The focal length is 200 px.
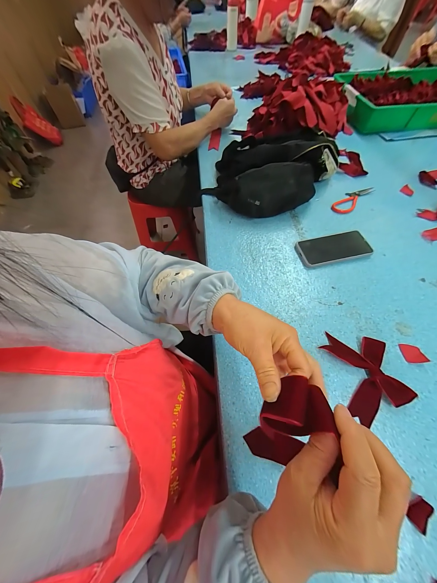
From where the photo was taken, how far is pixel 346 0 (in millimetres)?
1602

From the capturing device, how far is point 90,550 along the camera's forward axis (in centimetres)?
16.6

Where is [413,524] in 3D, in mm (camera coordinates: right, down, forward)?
(250, 299, 263)

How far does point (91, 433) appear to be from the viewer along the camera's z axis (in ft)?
0.611

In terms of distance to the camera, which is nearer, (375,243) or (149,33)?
(375,243)

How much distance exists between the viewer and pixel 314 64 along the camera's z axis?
3.527 feet

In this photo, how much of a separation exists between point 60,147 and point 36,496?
2.710 meters

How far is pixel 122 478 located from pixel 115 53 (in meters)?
0.846

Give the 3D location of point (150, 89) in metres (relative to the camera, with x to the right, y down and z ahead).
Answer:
(-0.191, -0.570, 0.576)

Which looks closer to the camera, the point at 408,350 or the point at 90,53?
the point at 408,350

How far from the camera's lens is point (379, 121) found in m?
0.724

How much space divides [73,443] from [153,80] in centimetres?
83.3

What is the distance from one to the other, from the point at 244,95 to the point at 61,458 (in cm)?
132.6

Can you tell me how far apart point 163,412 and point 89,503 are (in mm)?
100

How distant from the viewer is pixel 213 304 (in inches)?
10.04

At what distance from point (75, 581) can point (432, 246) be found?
0.776 meters

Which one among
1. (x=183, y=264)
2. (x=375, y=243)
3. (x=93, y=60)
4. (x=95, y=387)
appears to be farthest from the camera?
(x=93, y=60)

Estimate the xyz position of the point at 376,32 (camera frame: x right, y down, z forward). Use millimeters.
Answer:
(1078, -1765, 1396)

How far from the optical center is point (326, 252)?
1.568 ft

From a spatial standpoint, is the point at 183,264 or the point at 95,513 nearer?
the point at 95,513

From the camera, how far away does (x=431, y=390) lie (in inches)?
13.43

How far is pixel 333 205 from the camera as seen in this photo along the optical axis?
568 mm

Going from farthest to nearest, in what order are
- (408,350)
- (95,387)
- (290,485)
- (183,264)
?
1. (408,350)
2. (183,264)
3. (95,387)
4. (290,485)
